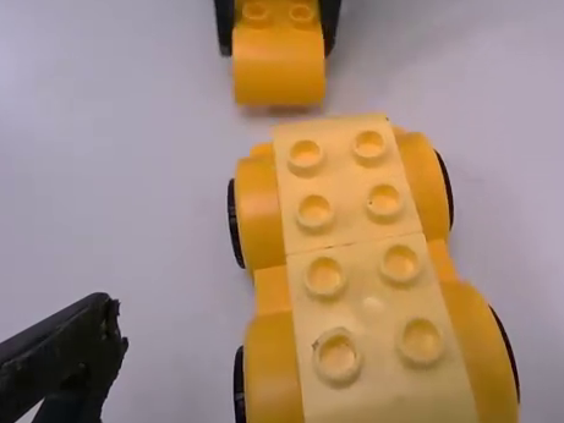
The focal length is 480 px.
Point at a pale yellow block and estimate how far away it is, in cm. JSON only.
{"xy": [373, 375], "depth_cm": 9.1}
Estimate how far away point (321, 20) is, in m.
0.179
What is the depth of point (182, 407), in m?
0.123
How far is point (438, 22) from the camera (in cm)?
21.8
